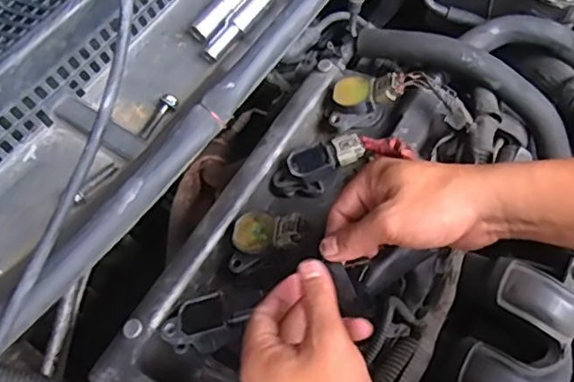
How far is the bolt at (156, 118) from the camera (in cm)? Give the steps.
Endpoints: (172, 94), (145, 140)
Physical size ≈ 3.3 cm
Size in pixels = √((172 - 145)² + (140 - 94)²) = 53 px
Focal length ≈ 590 px
Distance = focal length × physical size / size in pixels = 590 × 3.3 / 53 = 36.7 cm
